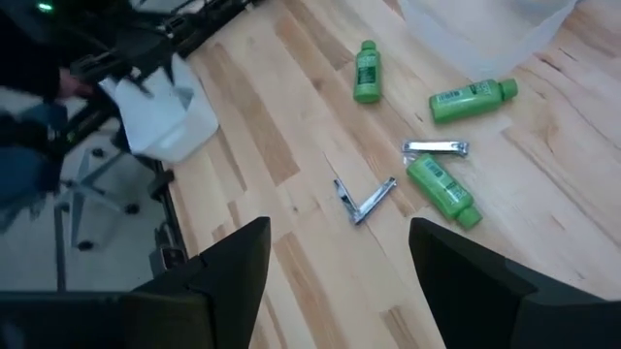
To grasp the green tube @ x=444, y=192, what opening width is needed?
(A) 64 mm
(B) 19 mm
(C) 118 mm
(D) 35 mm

D

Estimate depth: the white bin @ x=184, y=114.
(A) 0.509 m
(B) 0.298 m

A

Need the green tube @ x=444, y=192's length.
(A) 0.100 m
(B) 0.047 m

A

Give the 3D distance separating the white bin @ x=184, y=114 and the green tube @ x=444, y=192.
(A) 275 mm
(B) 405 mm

B

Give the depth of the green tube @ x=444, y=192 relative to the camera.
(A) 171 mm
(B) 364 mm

B

